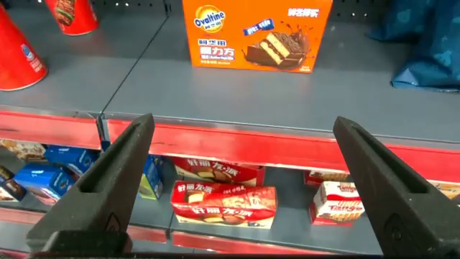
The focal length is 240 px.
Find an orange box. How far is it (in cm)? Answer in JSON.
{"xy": [256, 34], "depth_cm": 32.3}
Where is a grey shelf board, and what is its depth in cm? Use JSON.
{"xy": [275, 100], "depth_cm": 31.3}
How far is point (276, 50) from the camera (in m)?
0.34
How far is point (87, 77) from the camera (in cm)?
34.2
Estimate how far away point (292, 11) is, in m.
0.30
